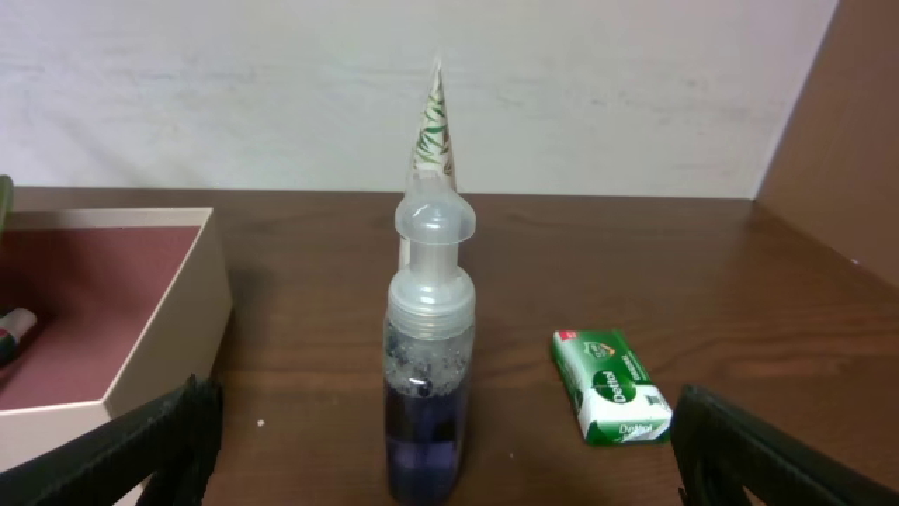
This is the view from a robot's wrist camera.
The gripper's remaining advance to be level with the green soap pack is 14.4 cm.
